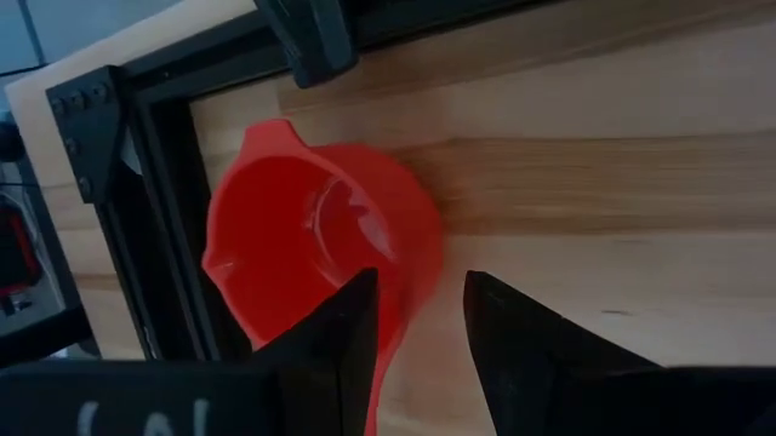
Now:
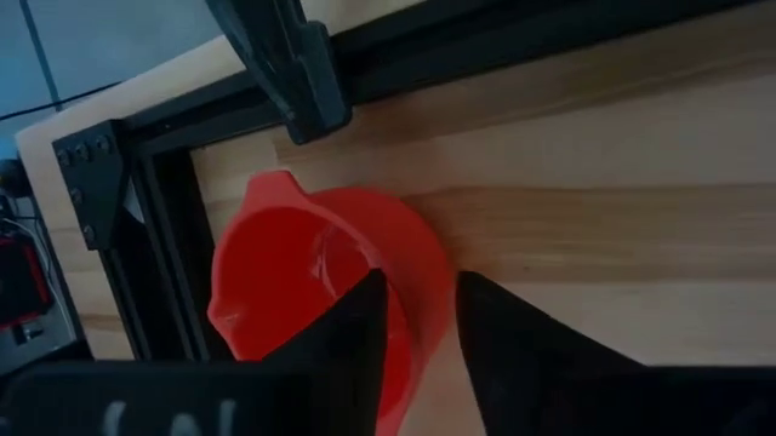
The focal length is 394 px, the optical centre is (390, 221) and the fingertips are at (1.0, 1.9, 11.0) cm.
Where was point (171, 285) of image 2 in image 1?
[168, 239]
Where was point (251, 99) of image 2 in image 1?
[255, 43]
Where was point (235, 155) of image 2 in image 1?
[236, 106]
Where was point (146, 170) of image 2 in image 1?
[143, 119]
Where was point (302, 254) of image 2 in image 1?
[302, 204]
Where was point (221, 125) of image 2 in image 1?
[223, 70]
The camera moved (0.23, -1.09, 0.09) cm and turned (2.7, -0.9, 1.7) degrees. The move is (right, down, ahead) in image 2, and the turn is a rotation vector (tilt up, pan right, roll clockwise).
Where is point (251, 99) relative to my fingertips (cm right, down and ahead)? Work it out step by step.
In image 1: (255, 43)
Lens distortion: small
Without the rotation = (255, 43) rotated by (-2.7, 0.9, -1.7) degrees = (260, 70)
Shift in y = 70 - 99 = -29 px
Pixels from centre = 70 - 221 = -151 px
Depth = (focal length · move down - pixels from centre · move ahead) / shift = (394 · (-1.09) - (-151) · 0.09) / (-29) = (-429.46 - (-13.59)) / (-29) = -415.87 / (-29) = 14.3 cm
Right of the camera = (x - centre x) · depth / focal length = (251 - 390) · 14.3 / 394 = -5.0 cm
Down from the camera = (y - centre y) · depth / focal length = (99 - 221) · 14.3 / 394 = -4.4 cm
From the fingertips = (right, down, depth) - fingertips = (-5.0, -4.4, 14.3) - (1.0, 1.9, 11.0) = (-6.0, -6.3, 3.3) cm
Between the fingers? no
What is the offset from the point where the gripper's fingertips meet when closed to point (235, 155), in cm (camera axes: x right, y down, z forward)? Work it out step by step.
In image 1: (236, 106)
Lens distortion: small
Without the rotation = (236, 106) rotated by (-2.7, 0.9, -1.7) degrees = (242, 131)
Shift in y = 131 - 155 = -24 px
Pixels from centre = 131 - 221 = -90 px
Depth = (focal length · move down - pixels from centre · move ahead) / shift = (394 · (-1.09) - (-90) · 0.09) / (-24) = (-429.46 - (-8.1)) / (-24) = -421.36 / (-24) = 17.6 cm
Right of the camera = (x - centre x) · depth / focal length = (235 - 390) · 17.6 / 394 = -6.9 cm
Down from the camera = (y - centre y) · depth / focal length = (155 - 221) · 17.6 / 394 = -2.9 cm
From the fingertips = (right, down, depth) - fingertips = (-6.9, -2.9, 17.6) - (1.0, 1.9, 11.0) = (-7.9, -4.8, 6.6) cm
Between the fingers? no
